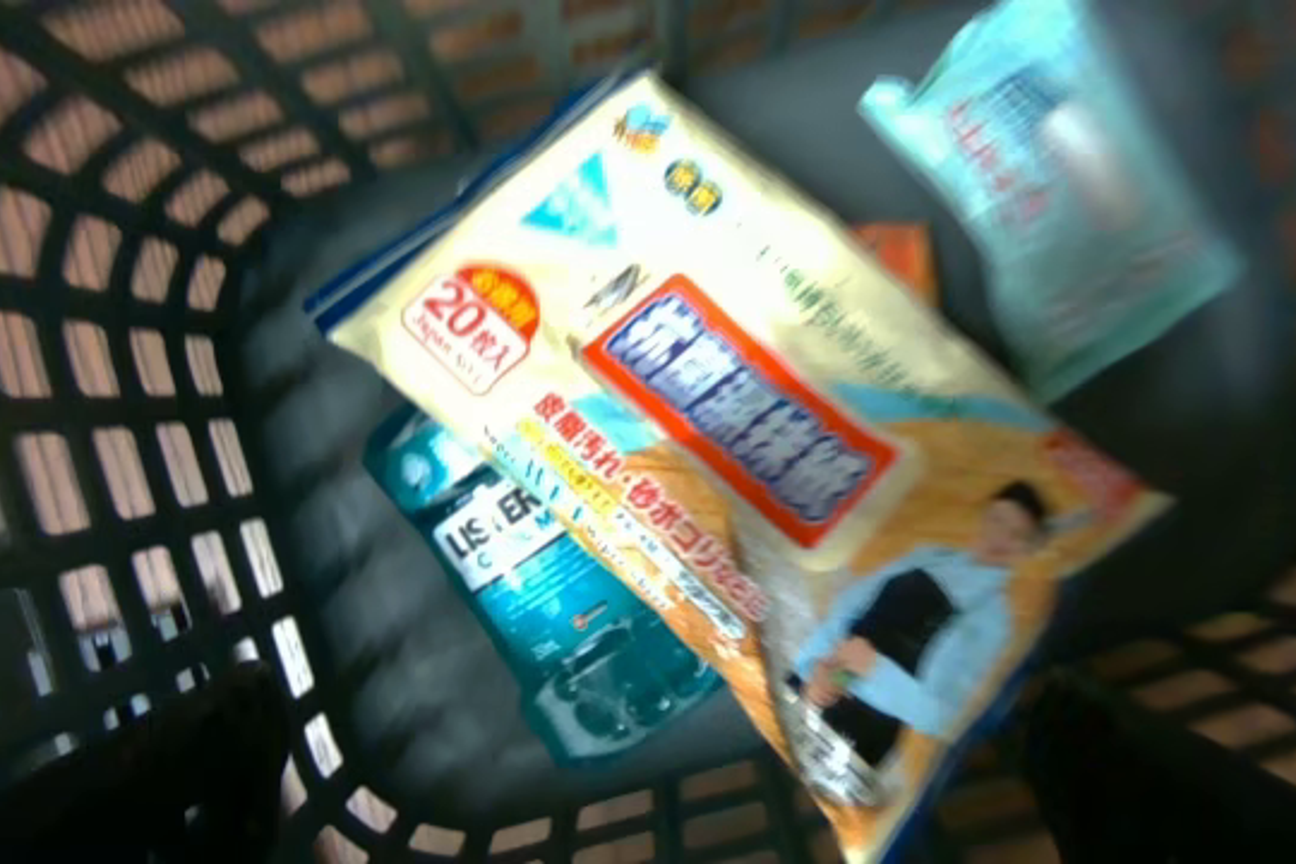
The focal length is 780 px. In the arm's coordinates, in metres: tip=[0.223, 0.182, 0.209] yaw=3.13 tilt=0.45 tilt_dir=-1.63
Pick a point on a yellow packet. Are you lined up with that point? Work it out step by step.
Yellow packet: at (766, 457)
Where the gripper would land: (638, 565)
Offset right in the image ≈ 0.034 m
Offset up in the image ≈ 0.026 m
Image right, in the arm's axes = (cos(yaw), sin(yaw)) = (cos(3.13), sin(3.13)) = (-1.000, 0.012)
Image up, in the arm's axes = (-sin(yaw), cos(yaw)) = (-0.012, -1.000)
Move = offset right × image right + offset up × image up = 0.034 × (-1.000, 0.012) + 0.026 × (-0.012, -1.000) = (-0.034, -0.026) m
New position = tip + move = (0.223, 0.182) + (-0.034, -0.026) = (0.189, 0.156) m
Length of the move = √((-0.034)² + (-0.026)²) = 0.043 m
Lined up (within 0.02 m)? 0.043 ≥ 0.02, so no
